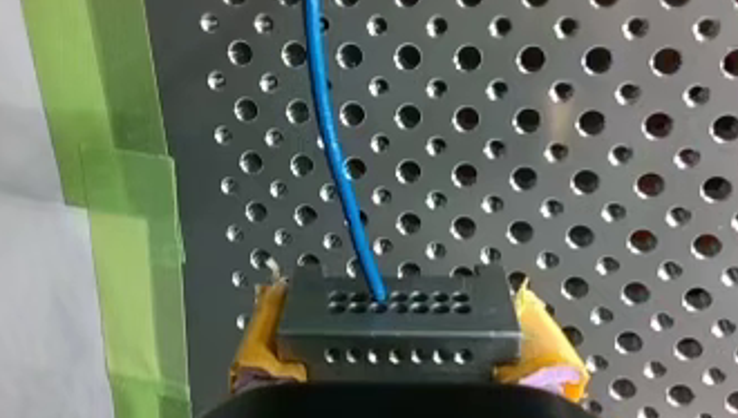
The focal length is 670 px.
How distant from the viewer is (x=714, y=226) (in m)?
0.22

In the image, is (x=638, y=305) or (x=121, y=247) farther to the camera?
(x=121, y=247)

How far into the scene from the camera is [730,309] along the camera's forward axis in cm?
22.7

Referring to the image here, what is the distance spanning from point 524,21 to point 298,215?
108 mm

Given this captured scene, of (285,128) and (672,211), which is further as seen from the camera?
(285,128)

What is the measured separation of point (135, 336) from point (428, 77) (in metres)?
0.17

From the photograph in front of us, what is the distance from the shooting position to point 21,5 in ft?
0.83

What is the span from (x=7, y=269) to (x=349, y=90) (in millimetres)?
184

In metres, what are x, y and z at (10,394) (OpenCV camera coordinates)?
(-0.179, 0.093, 0.343)

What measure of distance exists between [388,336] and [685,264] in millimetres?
156

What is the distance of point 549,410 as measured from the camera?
8.1 cm

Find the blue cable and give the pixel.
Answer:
(332, 119)

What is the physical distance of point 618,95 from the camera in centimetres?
21.1

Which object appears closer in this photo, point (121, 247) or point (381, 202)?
point (381, 202)

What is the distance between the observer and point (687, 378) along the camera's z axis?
9.44 inches

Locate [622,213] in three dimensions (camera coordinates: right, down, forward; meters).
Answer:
(0.086, 0.002, 0.226)

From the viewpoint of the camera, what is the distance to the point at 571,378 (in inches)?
4.33

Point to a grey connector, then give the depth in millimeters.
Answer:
(394, 320), 110 millimeters

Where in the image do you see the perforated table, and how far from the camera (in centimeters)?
(640,153), 21.5 centimeters

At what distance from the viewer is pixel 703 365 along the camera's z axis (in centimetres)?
23.7
